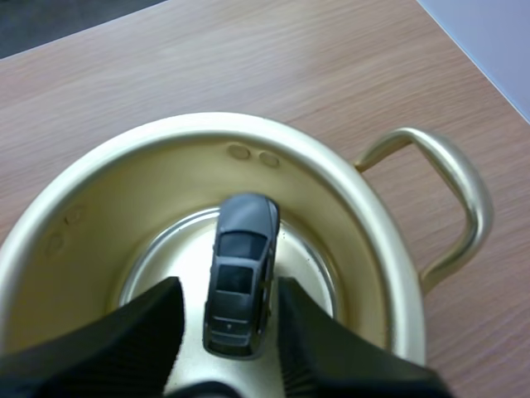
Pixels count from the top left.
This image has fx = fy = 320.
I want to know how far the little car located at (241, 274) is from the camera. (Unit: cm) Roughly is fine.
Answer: 11
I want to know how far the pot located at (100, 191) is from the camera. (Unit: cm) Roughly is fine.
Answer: 15
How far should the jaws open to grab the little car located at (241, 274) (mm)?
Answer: 23
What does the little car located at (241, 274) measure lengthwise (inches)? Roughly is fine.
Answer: 2
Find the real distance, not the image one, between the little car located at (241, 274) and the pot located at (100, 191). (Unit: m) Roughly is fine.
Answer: 0.08
